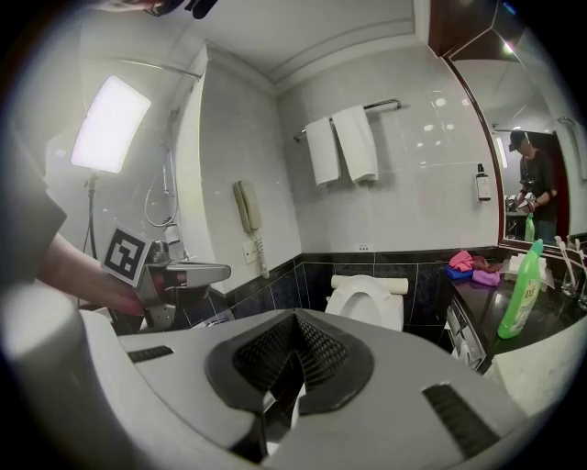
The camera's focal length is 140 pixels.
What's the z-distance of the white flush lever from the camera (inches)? not in the image
The toilet — depth (inches)? 20.7
